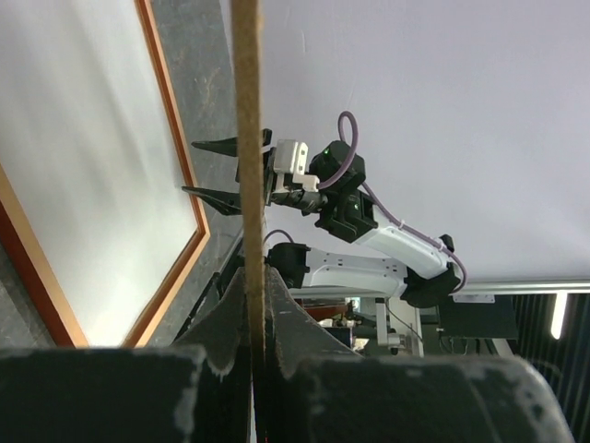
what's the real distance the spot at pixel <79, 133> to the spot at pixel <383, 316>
42 in.

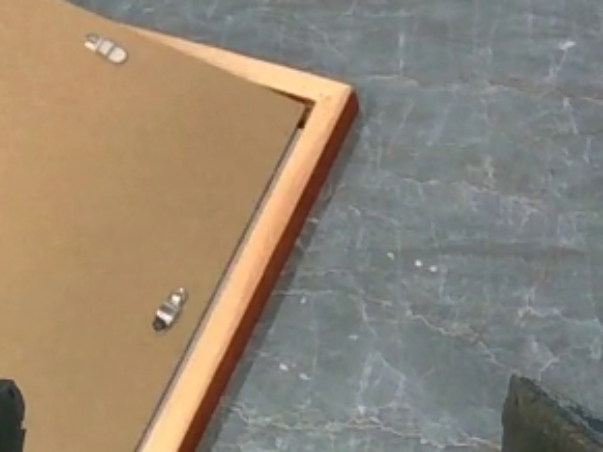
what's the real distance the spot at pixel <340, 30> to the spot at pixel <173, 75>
4 in.

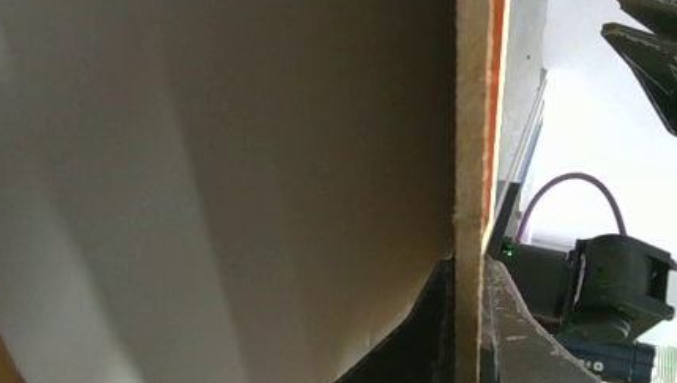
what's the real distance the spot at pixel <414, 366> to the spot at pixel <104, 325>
3 in.

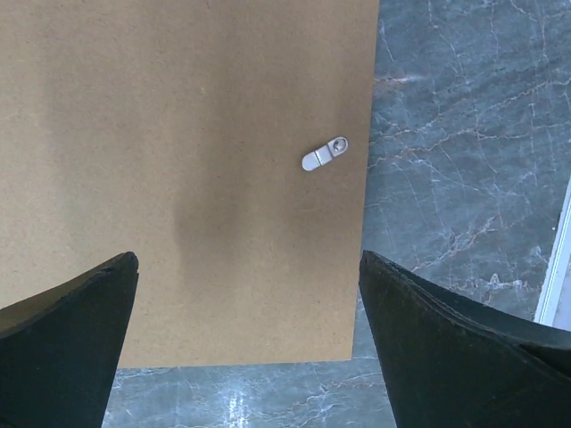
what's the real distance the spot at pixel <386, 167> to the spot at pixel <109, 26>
5 in.

